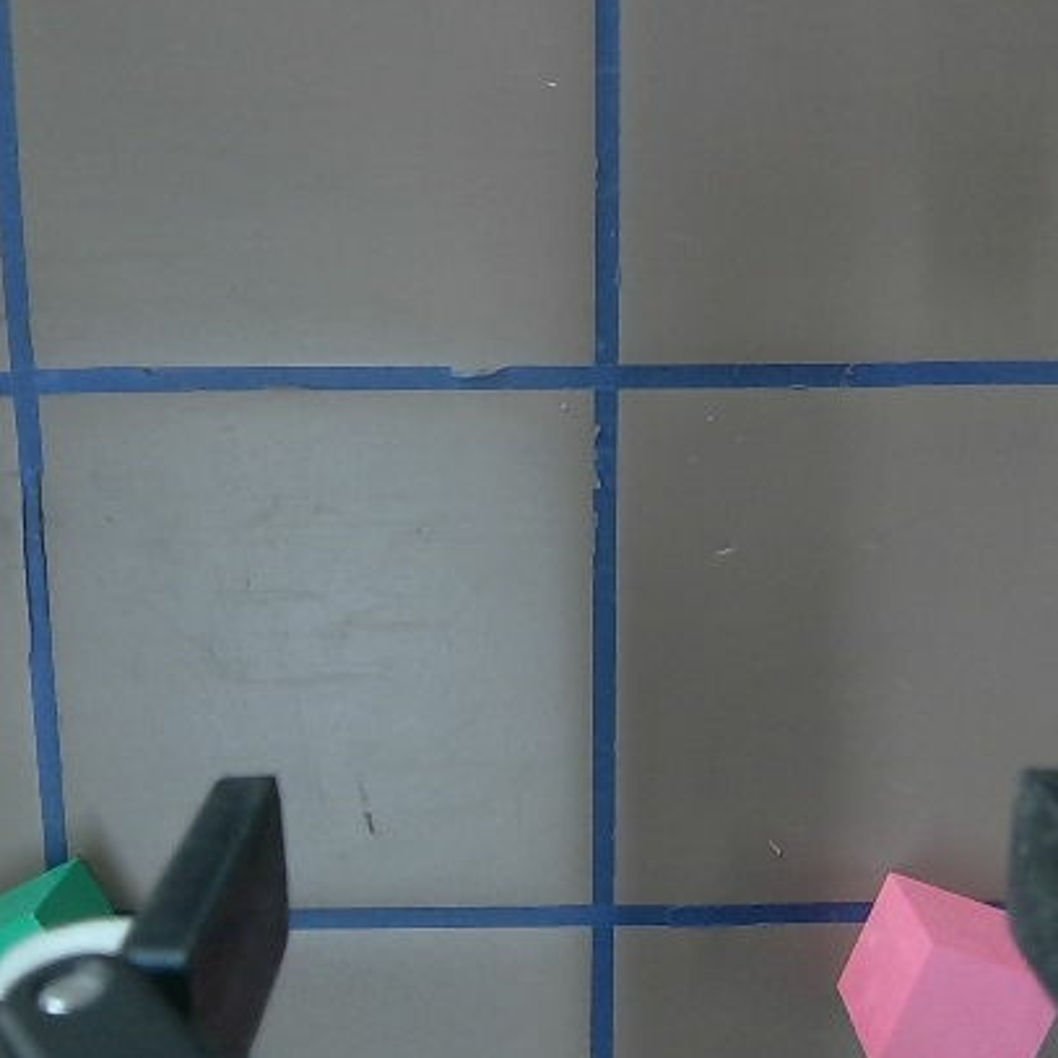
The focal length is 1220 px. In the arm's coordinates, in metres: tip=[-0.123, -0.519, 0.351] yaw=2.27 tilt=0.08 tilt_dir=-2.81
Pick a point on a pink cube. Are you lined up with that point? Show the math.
Pink cube: at (950, 1012)
Where the gripper would land: (584, 482)
Error right in the image: about 0.137 m
Error up in the image: about -0.202 m
Image right, in the arm's axes = (cos(yaw), sin(yaw)) = (cos(2.27), sin(2.27)) = (-0.644, 0.765)
Image up, in the arm's axes = (-sin(yaw), cos(yaw)) = (-0.765, -0.644)
Move = error right * image right + error up * image up = 0.137 * (-0.644, 0.765) + (-0.202) * (-0.765, -0.644) = (0.066, 0.235) m
New position = tip + move = (-0.123, -0.519) + (0.066, 0.235) = (-0.057, -0.284) m
Length of the move = sqrt(0.066^2 + 0.235^2) = 0.244 m
Lined up (within 0.02 m)? 0.244 >= 0.02, so no
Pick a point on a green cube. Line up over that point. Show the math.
Green cube: at (66, 895)
Where the gripper would land: (584, 482)
Error right in the image: about -0.219 m
Error up in the image: about -0.167 m
Image right, in the arm's axes = (cos(yaw), sin(yaw)) = (cos(2.27), sin(2.27)) = (-0.644, 0.765)
Image up, in the arm's axes = (-sin(yaw), cos(yaw)) = (-0.765, -0.644)
Move = error right * image right + error up * image up = -0.219 * (-0.644, 0.765) + (-0.167) * (-0.765, -0.644) = (0.269, -0.060) m
New position = tip + move = (-0.123, -0.519) + (0.269, -0.060) = (0.146, -0.579) m
Length of the move = sqrt(0.269^2 + (-0.060)^2) = 0.276 m
Already lined up (within 0.02 m)? 0.276 >= 0.02, so no
